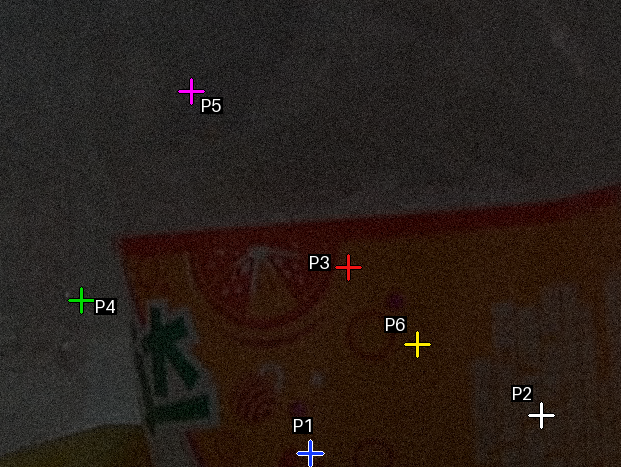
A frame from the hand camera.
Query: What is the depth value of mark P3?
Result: About 7.3cm from the camera.
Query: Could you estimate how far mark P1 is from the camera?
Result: Close to 7.4cm.
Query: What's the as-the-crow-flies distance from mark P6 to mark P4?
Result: Somewhere around 7.8cm.
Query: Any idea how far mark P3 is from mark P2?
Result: approx 2.4cm
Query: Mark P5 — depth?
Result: Mark P5 sits about 7.7cm away.
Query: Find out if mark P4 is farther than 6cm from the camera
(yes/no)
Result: yes
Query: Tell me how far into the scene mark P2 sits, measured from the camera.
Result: Mark P2 sits about 7.7cm away.
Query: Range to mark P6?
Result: It's about 7.4cm away.
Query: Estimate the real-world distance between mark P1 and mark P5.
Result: Approximately 3.5cm.
